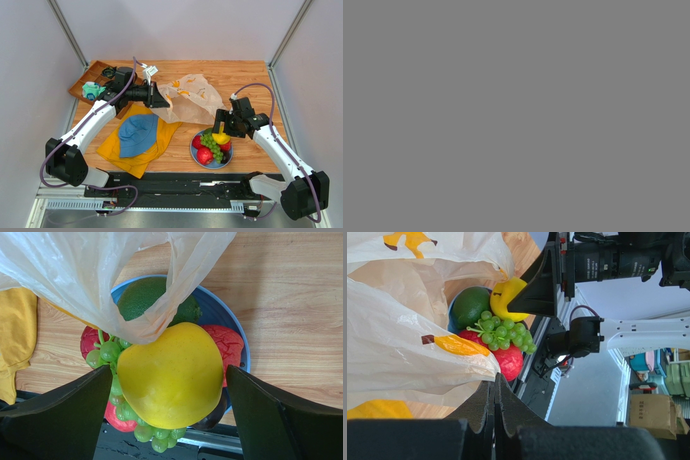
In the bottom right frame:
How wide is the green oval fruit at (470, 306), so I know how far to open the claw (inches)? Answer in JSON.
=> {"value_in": 2.2}
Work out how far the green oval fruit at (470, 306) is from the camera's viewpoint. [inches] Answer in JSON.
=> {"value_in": 15.3}
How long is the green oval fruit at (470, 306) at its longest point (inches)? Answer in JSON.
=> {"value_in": 3.5}
